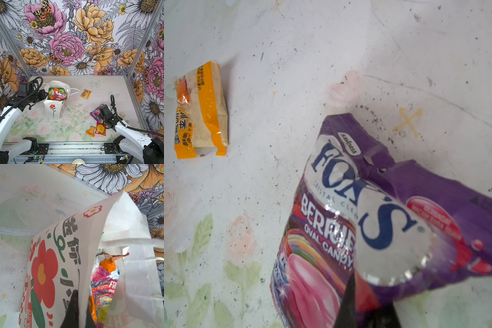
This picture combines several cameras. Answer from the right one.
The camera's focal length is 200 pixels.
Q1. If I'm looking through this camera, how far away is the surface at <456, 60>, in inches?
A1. 5.3 inches

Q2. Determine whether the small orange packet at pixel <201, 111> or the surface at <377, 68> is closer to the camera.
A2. the surface at <377, 68>

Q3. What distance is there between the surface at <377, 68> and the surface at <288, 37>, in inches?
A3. 4.6 inches

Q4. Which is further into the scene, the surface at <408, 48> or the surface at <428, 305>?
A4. the surface at <408, 48>

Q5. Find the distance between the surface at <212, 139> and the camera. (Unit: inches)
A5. 10.1 inches

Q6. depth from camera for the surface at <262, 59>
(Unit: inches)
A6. 9.9 inches

